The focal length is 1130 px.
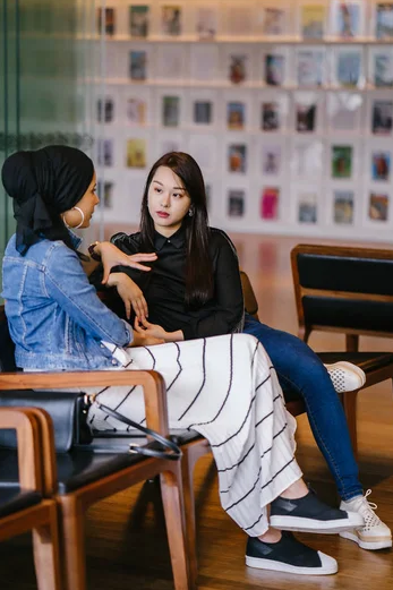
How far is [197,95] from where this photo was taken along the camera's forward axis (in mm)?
12020

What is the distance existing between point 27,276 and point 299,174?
29.1 ft

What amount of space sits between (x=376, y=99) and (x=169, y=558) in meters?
8.65

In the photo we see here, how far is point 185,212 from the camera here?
3.59 m

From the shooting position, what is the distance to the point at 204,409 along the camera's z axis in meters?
3.15

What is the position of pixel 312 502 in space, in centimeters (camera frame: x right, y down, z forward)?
(33, 58, 319)

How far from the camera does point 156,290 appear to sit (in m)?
3.65

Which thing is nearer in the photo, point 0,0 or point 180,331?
point 180,331

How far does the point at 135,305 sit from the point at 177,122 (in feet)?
29.3

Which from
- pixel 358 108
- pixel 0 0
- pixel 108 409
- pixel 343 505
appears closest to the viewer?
pixel 108 409

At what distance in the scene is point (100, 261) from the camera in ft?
11.7

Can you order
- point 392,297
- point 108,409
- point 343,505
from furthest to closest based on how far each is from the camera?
point 392,297
point 343,505
point 108,409

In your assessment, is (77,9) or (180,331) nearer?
(180,331)

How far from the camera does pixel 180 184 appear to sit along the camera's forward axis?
3.54 m

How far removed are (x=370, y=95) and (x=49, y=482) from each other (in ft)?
30.6

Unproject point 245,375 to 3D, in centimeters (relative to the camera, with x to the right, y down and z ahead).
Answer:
(13, 22, 311)

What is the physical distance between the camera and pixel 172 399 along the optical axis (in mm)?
3175

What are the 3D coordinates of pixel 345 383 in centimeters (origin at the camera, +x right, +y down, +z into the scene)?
(49, 29, 374)

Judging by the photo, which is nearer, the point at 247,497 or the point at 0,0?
the point at 247,497

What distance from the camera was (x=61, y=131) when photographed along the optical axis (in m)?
6.35

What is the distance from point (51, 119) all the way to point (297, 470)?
362 centimetres

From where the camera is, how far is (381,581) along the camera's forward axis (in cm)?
315

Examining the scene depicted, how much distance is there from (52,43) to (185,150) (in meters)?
6.14
